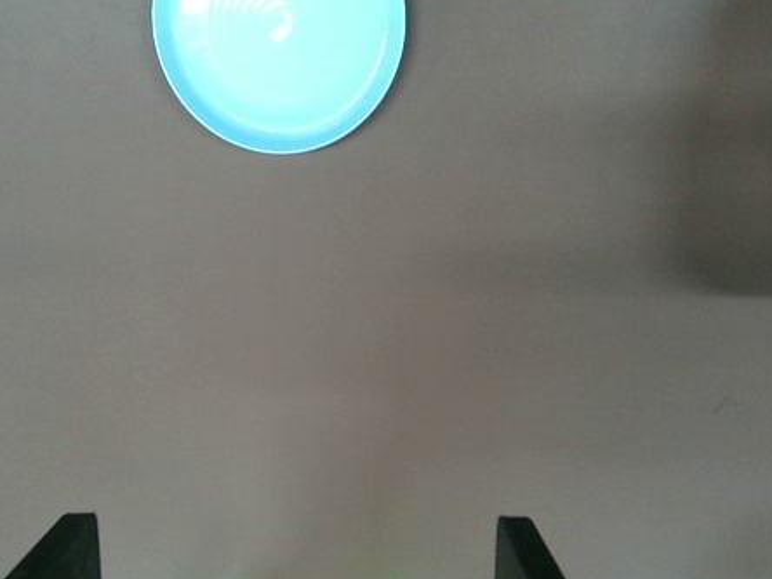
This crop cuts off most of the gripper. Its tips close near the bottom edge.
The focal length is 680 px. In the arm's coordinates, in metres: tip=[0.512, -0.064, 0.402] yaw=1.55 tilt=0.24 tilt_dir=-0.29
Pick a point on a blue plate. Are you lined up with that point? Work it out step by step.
Blue plate: at (279, 16)
Going straight down, the gripper lands at: (359, 218)
Error right in the picture ≈ -0.057 m
Error up in the picture ≈ 0.152 m
Picture right, in the arm's axes = (cos(yaw), sin(yaw)) = (cos(1.55), sin(1.55)) = (0.021, 1.000)
Picture up, in the arm's axes = (-sin(yaw), cos(yaw)) = (-1.000, 0.021)
Move = error right × picture right + error up × picture up = -0.057 × (0.021, 1.000) + 0.152 × (-1.000, 0.021) = (-0.153, -0.054) m
New position = tip + move = (0.512, -0.064) + (-0.153, -0.054) = (0.359, -0.118) m
Length of the move = √((-0.153)² + (-0.054)²) = 0.162 m
Lined up (within 0.02 m)? 0.162 ≥ 0.02, so no
